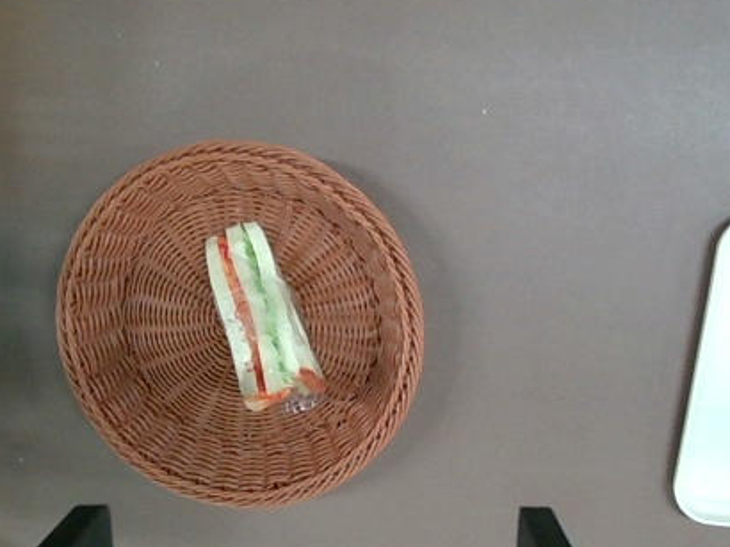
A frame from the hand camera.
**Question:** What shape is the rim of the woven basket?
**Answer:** The rim of the basket is round.

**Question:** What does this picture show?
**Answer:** It shows a wrapped sandwich lying in a brown woven basket on a grey surface, with part of a white object at the right edge.

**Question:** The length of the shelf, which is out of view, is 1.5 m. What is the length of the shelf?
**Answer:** The shelf is 1.5 m long.

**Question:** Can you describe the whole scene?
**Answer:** A round brown wicker basket sits on a plain grey surface, seen from above, with a sandwich in clear wrapping inside it. Part of a white object with rounded corners shows at the right edge. Two dark gripper tips poke in at the bottom of the view.

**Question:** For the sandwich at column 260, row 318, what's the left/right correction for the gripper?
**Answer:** Left 0.065 m.

